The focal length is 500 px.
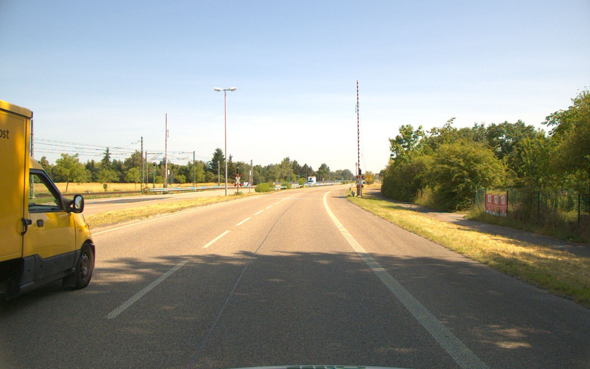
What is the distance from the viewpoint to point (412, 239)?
44.7 ft

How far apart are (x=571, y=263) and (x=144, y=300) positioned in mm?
8390

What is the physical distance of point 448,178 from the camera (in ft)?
110

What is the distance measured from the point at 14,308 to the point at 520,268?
7756 mm

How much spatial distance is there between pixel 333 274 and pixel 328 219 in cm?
1257

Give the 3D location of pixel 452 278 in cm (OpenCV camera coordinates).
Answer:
(252, 152, 819)

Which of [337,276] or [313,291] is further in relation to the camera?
[337,276]

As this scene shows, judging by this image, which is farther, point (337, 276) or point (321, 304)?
point (337, 276)

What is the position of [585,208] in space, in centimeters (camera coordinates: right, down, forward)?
(1040, 94, 1808)

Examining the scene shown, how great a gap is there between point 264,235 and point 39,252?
8840mm

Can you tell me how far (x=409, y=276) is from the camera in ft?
26.4

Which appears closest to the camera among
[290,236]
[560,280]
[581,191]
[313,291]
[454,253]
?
[313,291]

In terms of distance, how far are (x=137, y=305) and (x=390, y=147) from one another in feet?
145

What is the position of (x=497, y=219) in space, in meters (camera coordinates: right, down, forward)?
(9.82, 1.77, 24.61)

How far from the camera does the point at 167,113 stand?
6405 cm

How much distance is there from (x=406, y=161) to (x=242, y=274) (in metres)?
42.2

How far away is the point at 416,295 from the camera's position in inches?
266

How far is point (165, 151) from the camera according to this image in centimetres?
6377

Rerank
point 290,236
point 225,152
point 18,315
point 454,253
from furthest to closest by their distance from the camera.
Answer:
point 225,152 → point 290,236 → point 454,253 → point 18,315

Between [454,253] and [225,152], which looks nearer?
[454,253]

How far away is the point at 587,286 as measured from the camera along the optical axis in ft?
23.0

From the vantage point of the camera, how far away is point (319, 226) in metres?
17.3

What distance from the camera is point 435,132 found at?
57.0 meters
